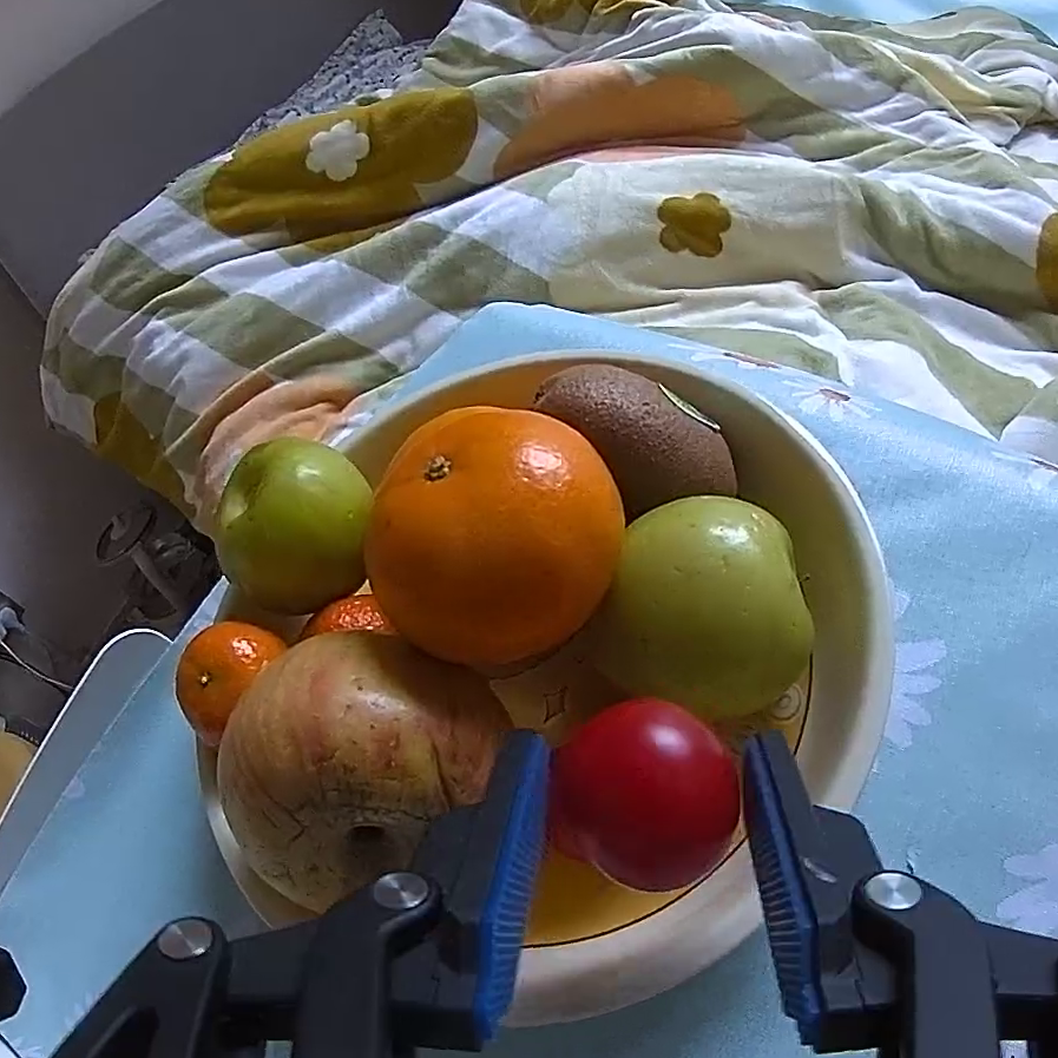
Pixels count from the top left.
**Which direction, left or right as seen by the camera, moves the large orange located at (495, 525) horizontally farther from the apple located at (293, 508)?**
Right

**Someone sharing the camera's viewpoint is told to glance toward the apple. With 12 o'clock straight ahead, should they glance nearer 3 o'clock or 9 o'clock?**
9 o'clock

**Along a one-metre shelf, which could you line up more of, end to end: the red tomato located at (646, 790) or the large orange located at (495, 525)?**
The red tomato

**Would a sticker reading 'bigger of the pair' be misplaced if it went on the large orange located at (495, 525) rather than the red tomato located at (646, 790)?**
No

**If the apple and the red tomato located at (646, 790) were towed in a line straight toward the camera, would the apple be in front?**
No

